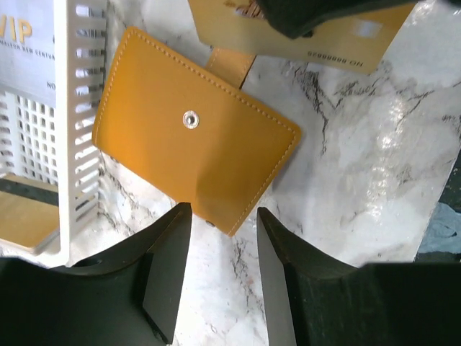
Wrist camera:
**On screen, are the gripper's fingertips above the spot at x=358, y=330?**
Yes.

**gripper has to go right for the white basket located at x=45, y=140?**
No

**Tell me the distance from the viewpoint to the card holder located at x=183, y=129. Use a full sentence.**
The depth of the card holder is 15.2 centimeters.

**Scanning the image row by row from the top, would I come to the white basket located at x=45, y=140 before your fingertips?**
Yes.

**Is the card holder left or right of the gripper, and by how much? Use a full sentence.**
The side offset from the fingertips to the card holder works out to 2.0 centimeters to the left.

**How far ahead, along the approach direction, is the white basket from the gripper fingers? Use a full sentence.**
Only counting the approach direction, the white basket is forward of the fingertip plane by 7.0 centimeters.

